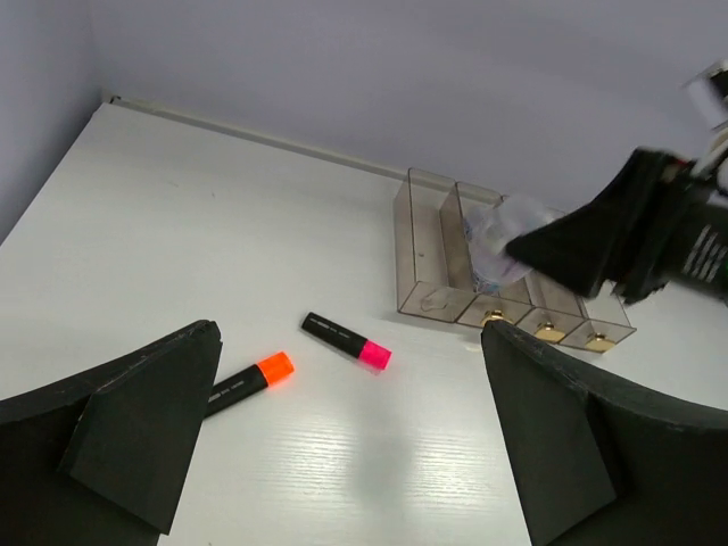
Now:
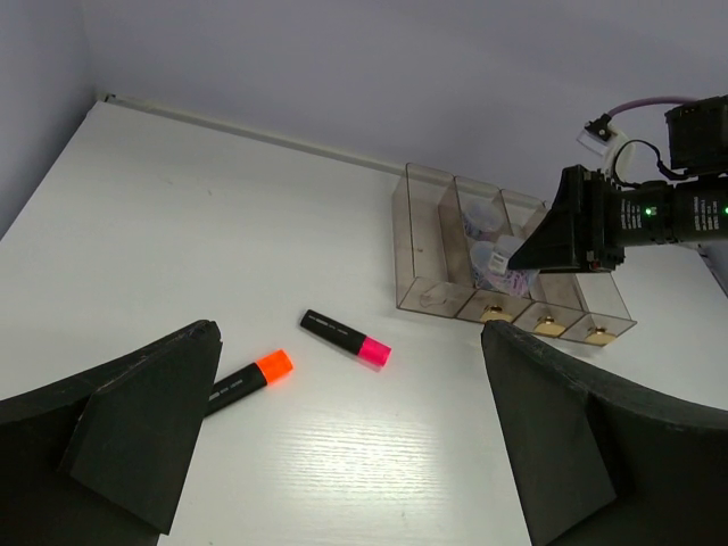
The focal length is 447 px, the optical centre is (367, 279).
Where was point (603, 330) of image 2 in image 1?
[602, 336]
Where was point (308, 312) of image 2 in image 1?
[310, 314]
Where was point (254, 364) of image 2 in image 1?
[255, 366]
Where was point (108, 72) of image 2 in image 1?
[114, 74]
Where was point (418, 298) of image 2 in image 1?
[418, 302]
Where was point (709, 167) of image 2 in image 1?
moved
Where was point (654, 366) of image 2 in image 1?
[654, 374]
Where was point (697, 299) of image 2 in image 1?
[697, 307]
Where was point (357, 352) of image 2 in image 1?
[358, 355]
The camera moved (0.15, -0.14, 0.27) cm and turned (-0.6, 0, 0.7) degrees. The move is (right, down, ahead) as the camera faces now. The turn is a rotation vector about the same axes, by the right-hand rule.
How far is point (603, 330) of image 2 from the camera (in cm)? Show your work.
Same point in image 1: (602, 336)
Lens distortion: small
Without the rotation = (602, 336) rotated by (0.6, 0, -0.7) degrees = (602, 328)
Shift in y = 328 - 330 = -2 px, too small to triangulate
Estimated depth ≈ 57.7 cm
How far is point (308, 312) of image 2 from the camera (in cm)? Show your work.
Same point in image 1: (310, 314)
Lens distortion: small
Without the rotation = (310, 314) rotated by (0.6, 0, -0.7) degrees = (310, 310)
Shift in x = 310 - 308 = 2 px, too small to triangulate
Estimated depth ≈ 50.0 cm
